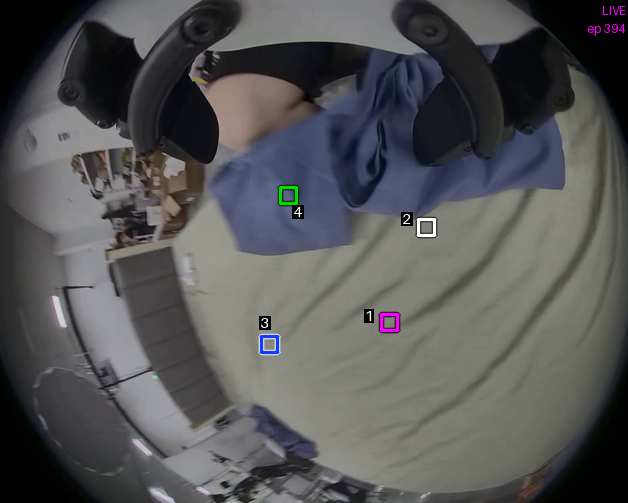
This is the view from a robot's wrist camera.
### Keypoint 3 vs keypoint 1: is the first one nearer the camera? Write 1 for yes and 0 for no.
0

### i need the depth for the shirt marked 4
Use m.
0.19 m.

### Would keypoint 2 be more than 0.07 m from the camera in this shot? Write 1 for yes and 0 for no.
1

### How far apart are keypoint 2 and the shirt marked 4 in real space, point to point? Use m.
0.14 m.

